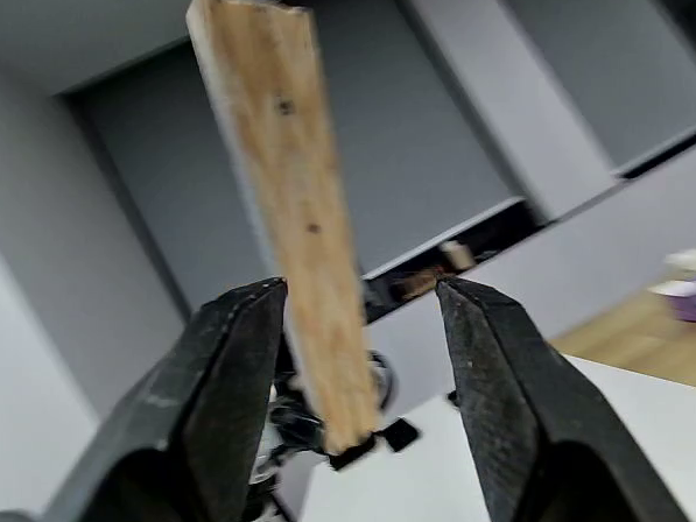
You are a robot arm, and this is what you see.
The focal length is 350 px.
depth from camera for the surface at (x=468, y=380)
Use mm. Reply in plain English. Maybe 76 millimetres.
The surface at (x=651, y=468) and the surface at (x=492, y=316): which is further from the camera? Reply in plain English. I think the surface at (x=492, y=316).
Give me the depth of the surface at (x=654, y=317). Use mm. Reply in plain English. I'd say 848 millimetres.
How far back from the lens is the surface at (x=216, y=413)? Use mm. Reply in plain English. I'd estimate 61 millimetres.
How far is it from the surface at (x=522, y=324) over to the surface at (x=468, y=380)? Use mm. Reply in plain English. 18 millimetres or so.
